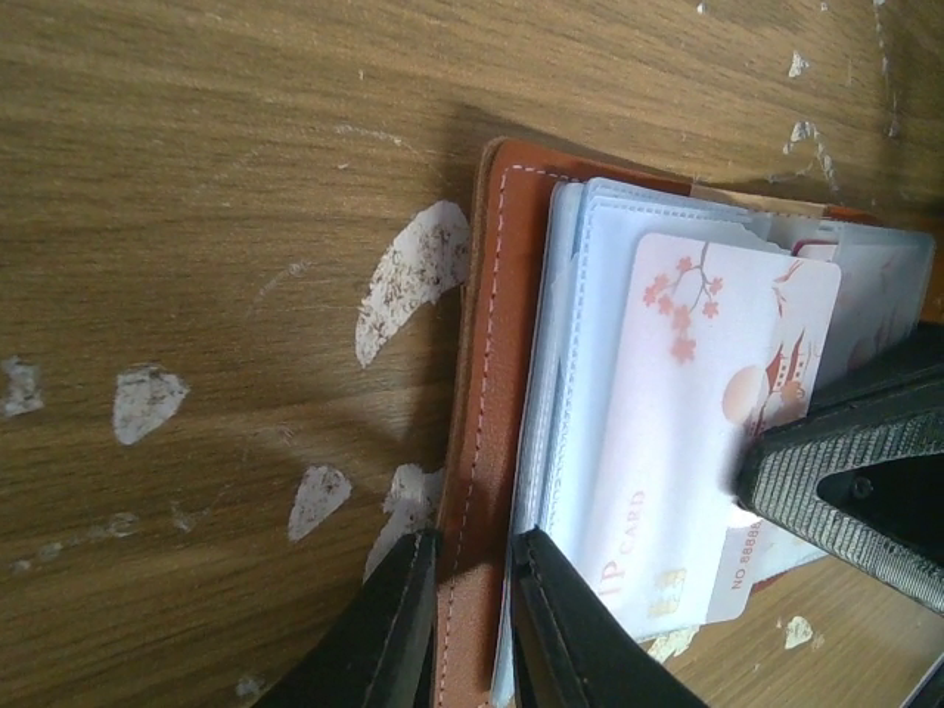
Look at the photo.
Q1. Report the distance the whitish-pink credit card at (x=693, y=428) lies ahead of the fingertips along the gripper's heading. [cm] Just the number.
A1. 2.5

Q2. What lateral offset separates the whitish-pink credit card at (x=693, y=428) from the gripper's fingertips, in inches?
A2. 1.7 to the right

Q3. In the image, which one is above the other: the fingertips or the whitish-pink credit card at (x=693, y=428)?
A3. the whitish-pink credit card at (x=693, y=428)

